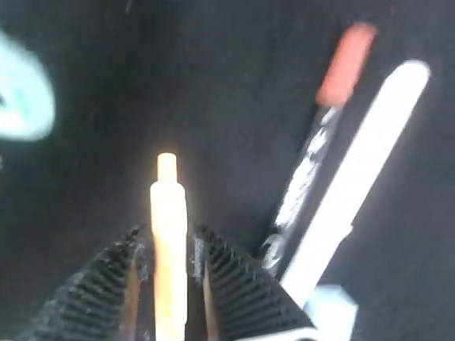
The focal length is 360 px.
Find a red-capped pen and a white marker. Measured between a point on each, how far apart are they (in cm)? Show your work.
Red-capped pen: pixel (341, 67), depth ≈ 12.4 cm
White marker: pixel (360, 170), depth ≈ 13.3 cm
Offset across the image ≈ 3.7 cm
Depth offset = 13.3 - 12.4 = 0.9 cm
Distance = √(offset across the image² + depth offset²) = √(3.7² + 0.9²) = 3.8 cm
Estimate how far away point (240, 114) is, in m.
0.129
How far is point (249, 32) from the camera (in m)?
0.122
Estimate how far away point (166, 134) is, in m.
0.130
